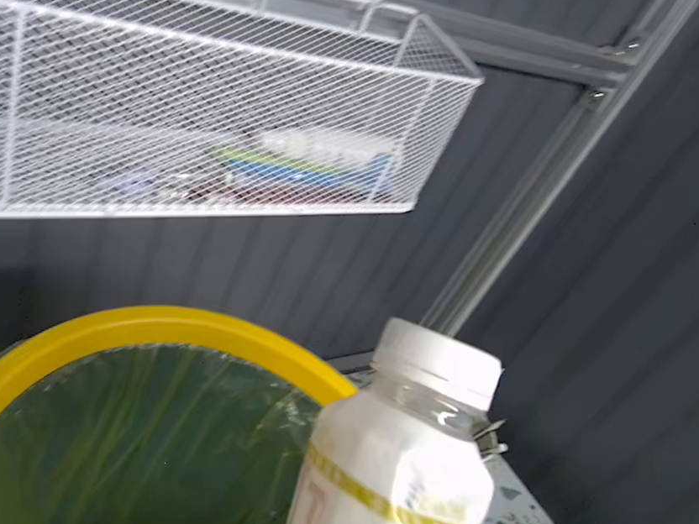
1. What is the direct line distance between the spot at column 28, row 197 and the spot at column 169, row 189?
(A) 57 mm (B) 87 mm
B
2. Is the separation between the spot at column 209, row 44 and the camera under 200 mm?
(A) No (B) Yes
A
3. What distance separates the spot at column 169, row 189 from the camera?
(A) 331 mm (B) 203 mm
A
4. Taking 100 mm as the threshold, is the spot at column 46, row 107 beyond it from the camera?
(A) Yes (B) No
A
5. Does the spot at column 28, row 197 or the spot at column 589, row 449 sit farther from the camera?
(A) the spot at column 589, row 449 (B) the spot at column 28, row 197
A
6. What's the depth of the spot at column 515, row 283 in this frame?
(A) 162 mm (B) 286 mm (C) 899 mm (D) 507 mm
C
